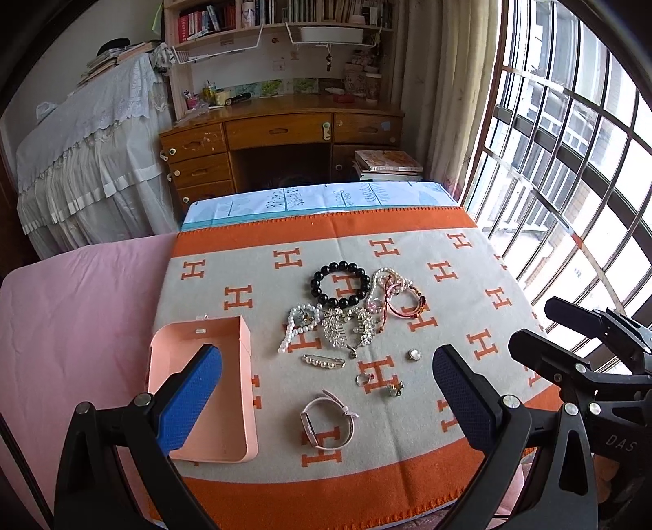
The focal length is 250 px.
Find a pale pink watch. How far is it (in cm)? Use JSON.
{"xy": [326, 422], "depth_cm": 25.8}
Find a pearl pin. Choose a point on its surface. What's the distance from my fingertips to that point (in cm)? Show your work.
Where the fingertips would meet: pixel (323, 341), depth ≈ 13.1 cm
Pearl pin: pixel (324, 362), depth ≈ 30.6 cm
Ahead = object depth - fingertip depth = 30.6 - 13.1 = 17.5 cm
Right of the fingertips ≈ 0.0 cm
Down from the fingertips ≈ 7.4 cm
Total distance = sqrt(ahead^2 + right^2 + down^2) = sqrt(17.5^2 + 0.0^2 + 7.4^2) = 19.0 cm
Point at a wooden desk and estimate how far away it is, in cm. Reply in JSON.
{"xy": [285, 139], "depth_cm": 102.0}
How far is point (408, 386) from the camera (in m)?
0.28
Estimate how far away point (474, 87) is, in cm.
49.8
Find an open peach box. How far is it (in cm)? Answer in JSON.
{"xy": [229, 401], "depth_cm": 26.6}
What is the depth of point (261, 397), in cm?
27.6
